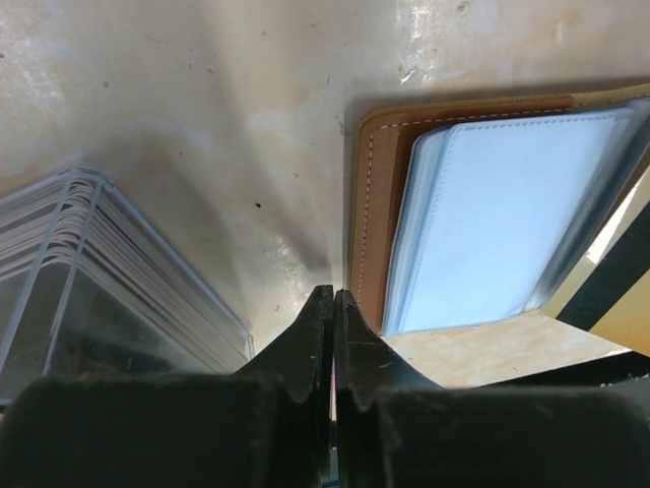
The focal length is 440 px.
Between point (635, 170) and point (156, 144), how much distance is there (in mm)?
135

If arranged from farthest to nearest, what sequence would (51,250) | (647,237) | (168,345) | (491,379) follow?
(491,379), (647,237), (168,345), (51,250)

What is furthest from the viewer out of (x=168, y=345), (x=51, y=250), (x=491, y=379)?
(x=491, y=379)

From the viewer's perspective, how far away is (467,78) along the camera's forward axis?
11.1 centimetres

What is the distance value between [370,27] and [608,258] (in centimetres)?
11.0

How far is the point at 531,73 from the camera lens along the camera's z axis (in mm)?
113

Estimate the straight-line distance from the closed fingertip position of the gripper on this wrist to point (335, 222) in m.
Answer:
0.029

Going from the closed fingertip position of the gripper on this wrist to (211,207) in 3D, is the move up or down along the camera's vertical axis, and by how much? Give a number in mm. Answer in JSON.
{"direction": "up", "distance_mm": 30}

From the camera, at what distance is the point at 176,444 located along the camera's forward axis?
0.030 m

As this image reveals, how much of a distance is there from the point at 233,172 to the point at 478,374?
18.1 cm

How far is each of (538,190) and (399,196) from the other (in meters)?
0.042

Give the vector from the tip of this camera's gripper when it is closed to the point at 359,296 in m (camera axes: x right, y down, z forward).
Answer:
(0.010, 0.000, 0.011)

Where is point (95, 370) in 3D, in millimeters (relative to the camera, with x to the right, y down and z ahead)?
(-44, 24, 85)

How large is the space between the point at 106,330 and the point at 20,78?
56mm

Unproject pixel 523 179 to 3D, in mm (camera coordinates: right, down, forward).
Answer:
(57, -18, 124)

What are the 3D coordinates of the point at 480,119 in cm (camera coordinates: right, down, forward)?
(3.9, -3.1, 11.0)

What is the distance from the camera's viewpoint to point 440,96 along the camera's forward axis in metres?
0.113

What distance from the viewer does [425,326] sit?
0.175 meters

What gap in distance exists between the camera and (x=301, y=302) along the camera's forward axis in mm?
163

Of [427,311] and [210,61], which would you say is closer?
[210,61]

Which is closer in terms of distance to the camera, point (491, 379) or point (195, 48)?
point (195, 48)

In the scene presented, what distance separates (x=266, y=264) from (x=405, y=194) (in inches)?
2.05

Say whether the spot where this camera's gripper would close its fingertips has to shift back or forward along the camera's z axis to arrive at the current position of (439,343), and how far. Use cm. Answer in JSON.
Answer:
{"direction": "forward", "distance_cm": 5.3}

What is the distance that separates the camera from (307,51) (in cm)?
9.9

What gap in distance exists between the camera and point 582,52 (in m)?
0.111

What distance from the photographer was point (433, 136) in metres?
0.109

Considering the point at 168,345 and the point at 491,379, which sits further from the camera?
the point at 491,379
